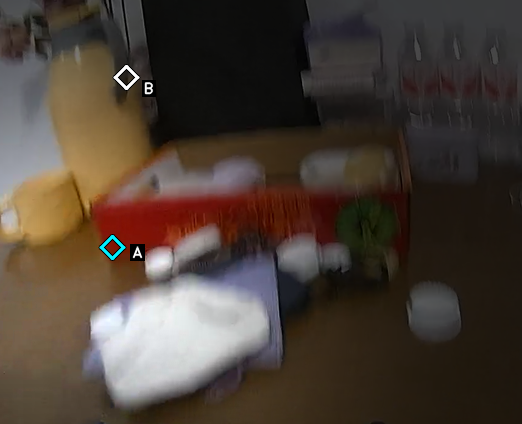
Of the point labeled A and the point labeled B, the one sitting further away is the point labeled B.
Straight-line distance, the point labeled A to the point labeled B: 24.5 cm.
